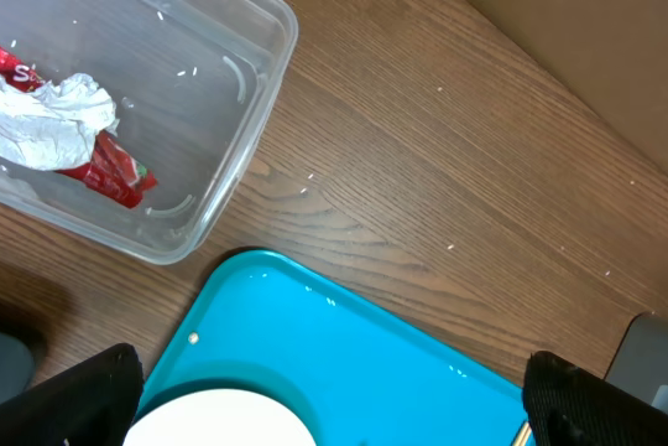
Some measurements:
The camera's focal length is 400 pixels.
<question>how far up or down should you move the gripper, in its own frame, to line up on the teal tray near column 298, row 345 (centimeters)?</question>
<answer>The gripper should go 19.1 centimetres down.</answer>
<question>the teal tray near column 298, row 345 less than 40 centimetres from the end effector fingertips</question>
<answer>Yes.</answer>
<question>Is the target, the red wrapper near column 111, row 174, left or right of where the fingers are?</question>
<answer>left</answer>
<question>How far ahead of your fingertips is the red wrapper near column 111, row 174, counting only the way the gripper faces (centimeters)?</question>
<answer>21.1 centimetres in the pointing direction.</answer>
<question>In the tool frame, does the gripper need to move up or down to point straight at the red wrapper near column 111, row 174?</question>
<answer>Move down.</answer>
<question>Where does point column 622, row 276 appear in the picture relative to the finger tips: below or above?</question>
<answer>In the picture, point column 622, row 276 is above the finger tips.</answer>
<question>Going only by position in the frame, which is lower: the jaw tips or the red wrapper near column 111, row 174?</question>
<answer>The jaw tips are lower in the frame.</answer>
